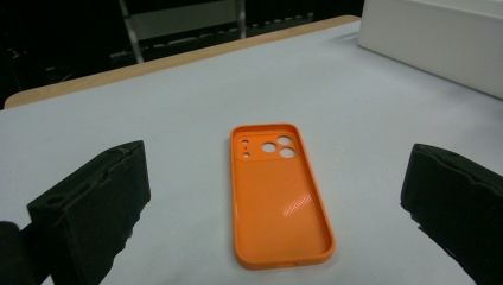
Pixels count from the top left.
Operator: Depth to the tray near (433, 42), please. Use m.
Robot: roughly 0.382 metres
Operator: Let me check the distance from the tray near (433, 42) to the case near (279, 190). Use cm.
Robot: roughly 34.6 centimetres
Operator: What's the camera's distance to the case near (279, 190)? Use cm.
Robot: roughly 23.7 centimetres
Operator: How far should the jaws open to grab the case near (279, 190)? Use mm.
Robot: roughly 77 millimetres
